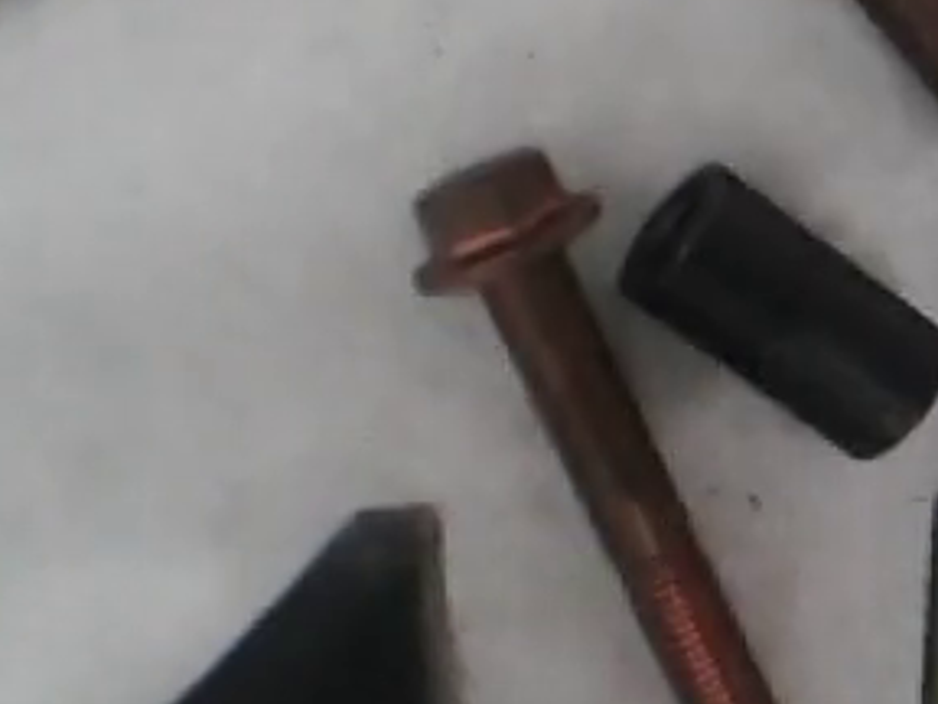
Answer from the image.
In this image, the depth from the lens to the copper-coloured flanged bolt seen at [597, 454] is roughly 6.6 in.
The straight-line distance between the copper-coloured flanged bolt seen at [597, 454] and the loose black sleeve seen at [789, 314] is 1.0 in.
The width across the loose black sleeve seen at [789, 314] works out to 0.7 in.
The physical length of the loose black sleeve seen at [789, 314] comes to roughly 1.5 in.
